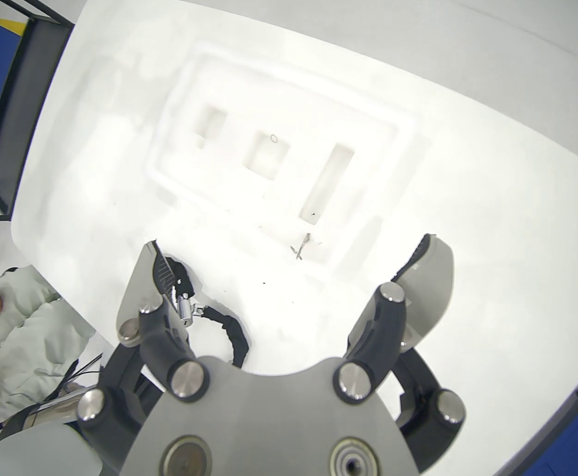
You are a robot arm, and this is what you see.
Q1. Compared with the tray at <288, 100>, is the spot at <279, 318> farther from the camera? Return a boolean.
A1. True

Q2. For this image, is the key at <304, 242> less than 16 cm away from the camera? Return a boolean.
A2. False

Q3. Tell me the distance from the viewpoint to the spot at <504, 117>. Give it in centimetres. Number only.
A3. 23.4

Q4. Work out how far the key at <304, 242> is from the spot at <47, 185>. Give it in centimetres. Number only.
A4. 53.4

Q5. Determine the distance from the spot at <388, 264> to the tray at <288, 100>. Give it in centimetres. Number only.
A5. 23.7

